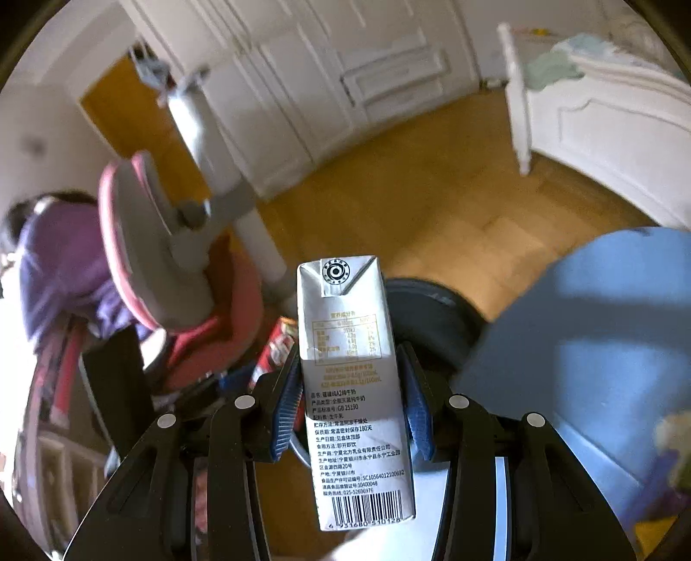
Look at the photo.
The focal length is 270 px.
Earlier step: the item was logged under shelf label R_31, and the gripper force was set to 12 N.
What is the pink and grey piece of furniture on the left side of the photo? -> It is a chair.
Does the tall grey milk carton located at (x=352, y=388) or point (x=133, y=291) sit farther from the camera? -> point (x=133, y=291)
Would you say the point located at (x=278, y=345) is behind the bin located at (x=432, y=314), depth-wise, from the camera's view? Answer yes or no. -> no
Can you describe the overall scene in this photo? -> A black two-fingered gripper holds a tall carton with printed text and a barcode in what looks like a bedroom. Behind it are a dark round container, a pink and grey chair, and a wooden floor. White cabinets and part of a white bed frame are in the background, with a blue surface on the right.
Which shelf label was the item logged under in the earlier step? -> The item was logged under shelf label R_31.
